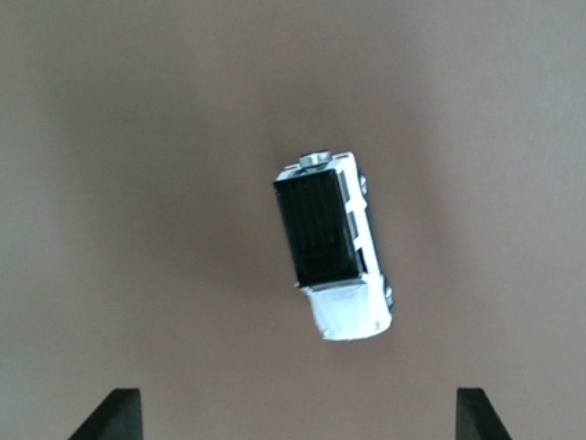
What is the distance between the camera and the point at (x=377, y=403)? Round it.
Roughly 40 centimeters
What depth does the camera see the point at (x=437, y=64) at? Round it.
Roughly 33 centimeters
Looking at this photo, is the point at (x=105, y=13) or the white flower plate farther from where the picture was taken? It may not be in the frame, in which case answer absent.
absent
